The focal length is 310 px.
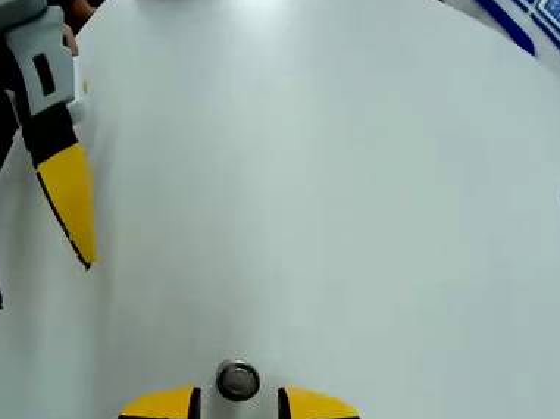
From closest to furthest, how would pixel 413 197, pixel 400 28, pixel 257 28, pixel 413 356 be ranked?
pixel 413 356
pixel 413 197
pixel 257 28
pixel 400 28

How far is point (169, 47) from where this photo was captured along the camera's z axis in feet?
0.827

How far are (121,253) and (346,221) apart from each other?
13.9 centimetres

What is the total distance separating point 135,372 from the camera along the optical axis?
133mm

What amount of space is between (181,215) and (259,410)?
0.394 feet

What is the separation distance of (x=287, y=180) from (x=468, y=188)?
162mm

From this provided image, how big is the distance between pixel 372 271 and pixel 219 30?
26.5 cm

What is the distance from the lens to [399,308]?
0.176 m

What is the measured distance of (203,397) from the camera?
134mm

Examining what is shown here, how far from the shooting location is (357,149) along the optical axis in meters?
0.226

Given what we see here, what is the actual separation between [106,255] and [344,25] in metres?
0.345

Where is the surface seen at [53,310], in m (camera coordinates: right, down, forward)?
(-0.130, 0.056, 0.137)

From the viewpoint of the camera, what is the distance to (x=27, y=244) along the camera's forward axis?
150mm

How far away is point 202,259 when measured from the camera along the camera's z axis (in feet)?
0.552

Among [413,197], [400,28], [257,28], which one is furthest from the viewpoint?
[400,28]

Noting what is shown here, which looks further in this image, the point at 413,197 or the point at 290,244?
the point at 413,197

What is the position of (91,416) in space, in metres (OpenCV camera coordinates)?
(-0.098, 0.110, 0.115)

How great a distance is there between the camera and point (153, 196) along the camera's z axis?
0.180 m

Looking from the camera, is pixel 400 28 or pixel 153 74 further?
pixel 400 28

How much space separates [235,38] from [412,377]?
31.4 centimetres

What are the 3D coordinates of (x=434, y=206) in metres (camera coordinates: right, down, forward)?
(0.118, -0.005, 0.217)

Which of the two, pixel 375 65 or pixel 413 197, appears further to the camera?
pixel 375 65

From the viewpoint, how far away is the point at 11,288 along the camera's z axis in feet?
0.442
